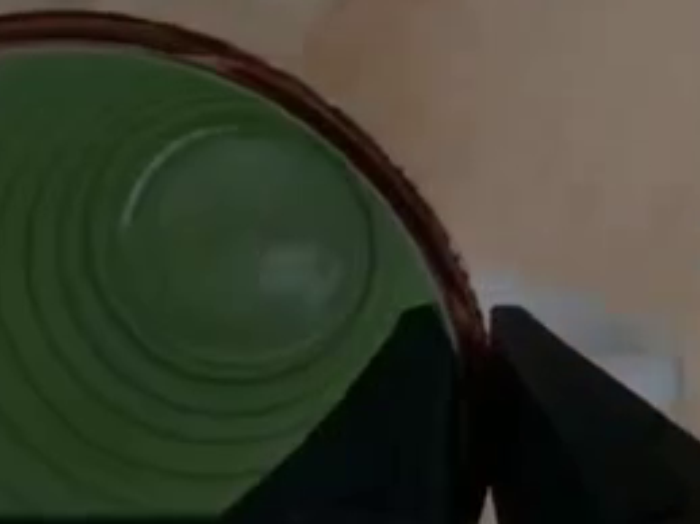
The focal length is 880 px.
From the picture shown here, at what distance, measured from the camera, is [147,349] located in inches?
5.98

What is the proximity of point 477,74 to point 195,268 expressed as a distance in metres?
0.091

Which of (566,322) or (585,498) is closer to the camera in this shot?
(585,498)

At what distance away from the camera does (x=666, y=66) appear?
21.7 cm

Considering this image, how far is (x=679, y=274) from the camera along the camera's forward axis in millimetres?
234

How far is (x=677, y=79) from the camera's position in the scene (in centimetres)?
21.8

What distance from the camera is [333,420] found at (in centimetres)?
7.6

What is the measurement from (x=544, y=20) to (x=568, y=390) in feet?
0.485

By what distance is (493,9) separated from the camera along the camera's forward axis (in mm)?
205

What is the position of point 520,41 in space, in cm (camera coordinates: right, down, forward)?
(4.2, -5.4, 20.8)

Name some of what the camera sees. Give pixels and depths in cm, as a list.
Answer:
- green mug [66, 303]: 14.6 cm

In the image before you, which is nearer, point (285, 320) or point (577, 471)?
point (577, 471)

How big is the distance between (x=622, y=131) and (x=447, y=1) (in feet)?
0.188

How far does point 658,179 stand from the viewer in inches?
8.86

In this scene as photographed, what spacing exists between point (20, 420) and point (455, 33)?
0.128 metres

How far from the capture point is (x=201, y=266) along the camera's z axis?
15.5 cm

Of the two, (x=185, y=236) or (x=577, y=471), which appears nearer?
(x=577, y=471)

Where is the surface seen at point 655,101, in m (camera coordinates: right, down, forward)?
(0.079, -0.041, 0.219)
